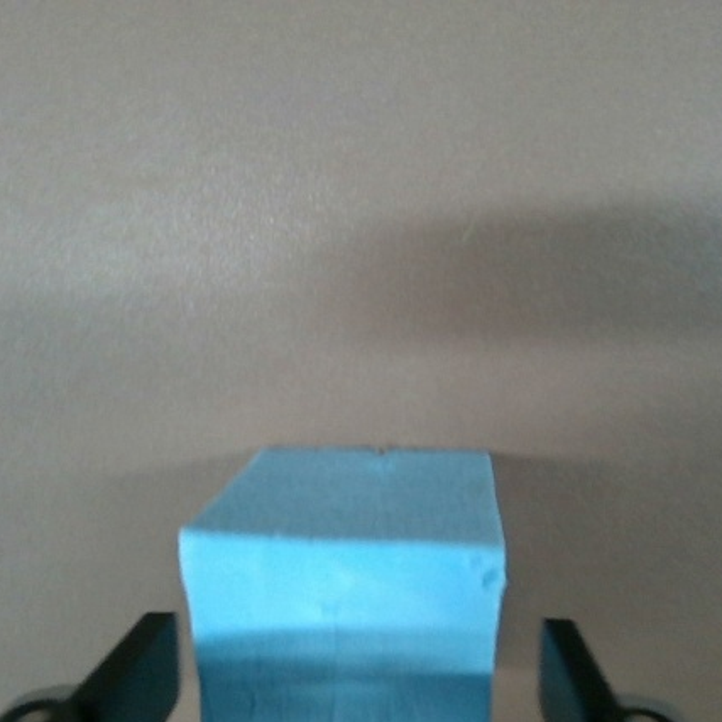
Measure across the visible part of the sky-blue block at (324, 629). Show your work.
Actual size ≈ 5.2 cm
Edges: (193, 629), (496, 629)
Size in the image = 496 − 193 = 303 px
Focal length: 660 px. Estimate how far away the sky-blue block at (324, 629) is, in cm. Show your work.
Depth = focal length × actual size / size in the image = 660 × 5.2 / 303 = 11.3 cm
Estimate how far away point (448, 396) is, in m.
0.17
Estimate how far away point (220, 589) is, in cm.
11.1
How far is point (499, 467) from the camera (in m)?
0.17
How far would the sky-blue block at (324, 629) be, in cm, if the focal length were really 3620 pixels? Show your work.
Depth = focal length × actual size / size in the image = 3620 × 5.2 / 303 = 62.1 cm
